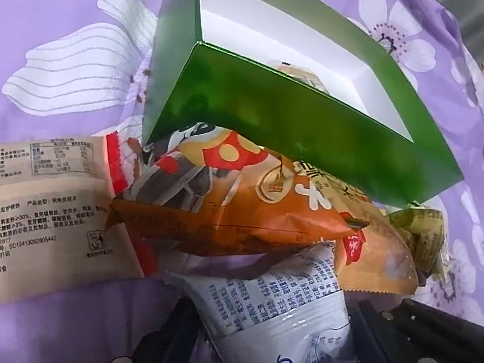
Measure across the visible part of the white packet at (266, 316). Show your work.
True span: about 5.1 cm
Endpoints: (206, 330), (345, 300)
Span in pixels = sqrt((345 - 206)^2 + (330 - 300)^2) = 142 px
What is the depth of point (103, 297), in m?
0.10
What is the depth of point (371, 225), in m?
0.14
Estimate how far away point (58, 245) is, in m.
0.09
